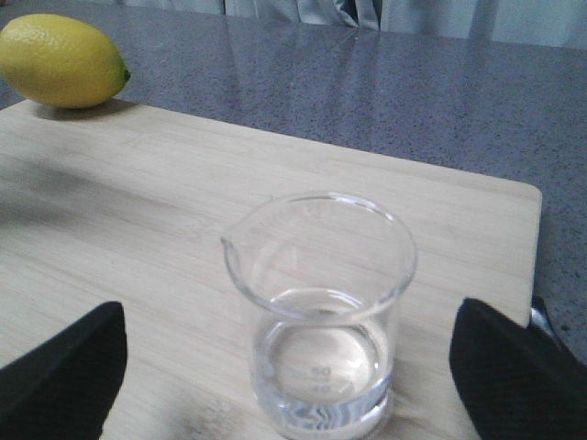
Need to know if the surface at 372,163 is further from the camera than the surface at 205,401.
Yes.

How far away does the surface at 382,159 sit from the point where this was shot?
~26.8 cm.

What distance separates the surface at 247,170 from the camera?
~26.4 cm.

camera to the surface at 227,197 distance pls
~24.2 cm.

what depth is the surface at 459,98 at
~38.6 cm.

